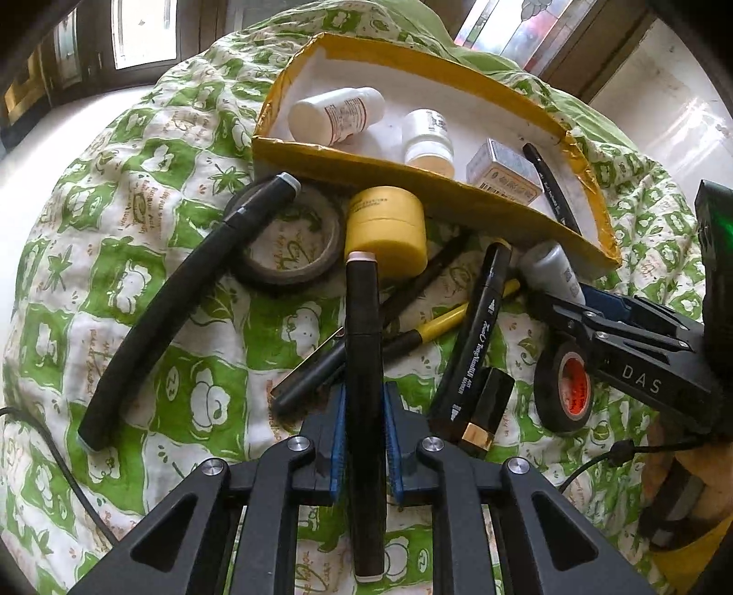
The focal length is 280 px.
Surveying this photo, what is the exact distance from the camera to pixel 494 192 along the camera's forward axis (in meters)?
0.169

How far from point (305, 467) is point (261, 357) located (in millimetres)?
53

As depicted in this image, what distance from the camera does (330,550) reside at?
0.275ft

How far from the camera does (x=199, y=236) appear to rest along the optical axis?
10.8 cm

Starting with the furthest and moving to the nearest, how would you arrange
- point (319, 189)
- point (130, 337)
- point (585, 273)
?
point (585, 273) > point (319, 189) > point (130, 337)

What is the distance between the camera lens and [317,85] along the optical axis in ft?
0.579

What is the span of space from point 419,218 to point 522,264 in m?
0.085

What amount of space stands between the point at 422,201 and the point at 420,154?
2.8 centimetres

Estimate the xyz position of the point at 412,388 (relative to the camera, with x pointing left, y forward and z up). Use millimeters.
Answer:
(-23, 127, -34)

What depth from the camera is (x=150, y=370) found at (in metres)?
0.087

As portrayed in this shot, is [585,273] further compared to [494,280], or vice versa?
[585,273]

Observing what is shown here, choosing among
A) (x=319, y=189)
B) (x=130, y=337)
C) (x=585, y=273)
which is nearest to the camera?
(x=130, y=337)

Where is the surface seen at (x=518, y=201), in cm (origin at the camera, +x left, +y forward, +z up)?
(-11.3, 17.0, 8.3)

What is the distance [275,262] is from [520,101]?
303mm

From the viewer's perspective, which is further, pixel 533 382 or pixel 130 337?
pixel 533 382

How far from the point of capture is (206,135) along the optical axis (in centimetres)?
12.7

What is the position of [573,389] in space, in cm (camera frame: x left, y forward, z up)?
(-15.3, 15.7, -5.4)

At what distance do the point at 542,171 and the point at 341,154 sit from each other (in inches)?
8.62

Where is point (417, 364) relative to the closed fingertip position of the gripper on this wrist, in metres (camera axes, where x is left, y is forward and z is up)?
(-0.026, 0.001, 0.011)

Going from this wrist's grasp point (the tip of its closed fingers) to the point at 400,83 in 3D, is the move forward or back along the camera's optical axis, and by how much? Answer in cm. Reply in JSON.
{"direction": "forward", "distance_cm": 7.0}

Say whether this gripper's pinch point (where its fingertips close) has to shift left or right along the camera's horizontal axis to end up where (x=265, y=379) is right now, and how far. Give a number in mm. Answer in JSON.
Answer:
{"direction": "left", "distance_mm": 39}

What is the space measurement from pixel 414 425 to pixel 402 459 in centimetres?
1.6

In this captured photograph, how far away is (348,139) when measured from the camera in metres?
0.162

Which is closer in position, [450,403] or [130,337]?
[130,337]

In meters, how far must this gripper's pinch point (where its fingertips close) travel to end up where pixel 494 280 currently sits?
0.087

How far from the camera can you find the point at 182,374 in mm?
93

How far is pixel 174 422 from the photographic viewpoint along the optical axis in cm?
8.6
